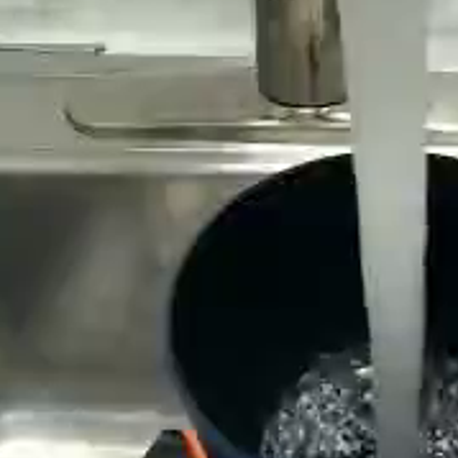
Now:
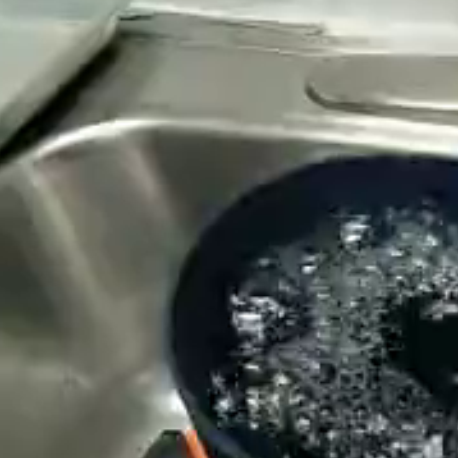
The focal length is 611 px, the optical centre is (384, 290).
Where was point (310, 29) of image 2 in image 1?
[88, 48]
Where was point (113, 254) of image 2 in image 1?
out of view
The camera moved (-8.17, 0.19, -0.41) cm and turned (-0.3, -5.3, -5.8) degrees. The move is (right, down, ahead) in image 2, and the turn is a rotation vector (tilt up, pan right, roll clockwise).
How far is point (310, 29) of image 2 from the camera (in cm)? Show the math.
Same point in image 1: (88, 48)
Lens distortion: small
Without the rotation = (88, 48) rotated by (0.3, 5.3, 5.8) degrees = (179, 28)
Parallax in x = 179 - 310 = -131 px
Pixels from centre = 179 - 384 = -205 px
Depth = (focal length * move right - pixels from centre * move ahead) / parallax = (611 * (-8.17) - (-205) * (-0.41)) / (-131) = (-4991.87 - 84.05) / (-131) = -5075.92 / (-131) = 38.7 cm
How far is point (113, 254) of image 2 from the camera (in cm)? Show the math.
Same point in image 1: out of view, so can't triangulate
Estimated depth: about 35.4 cm
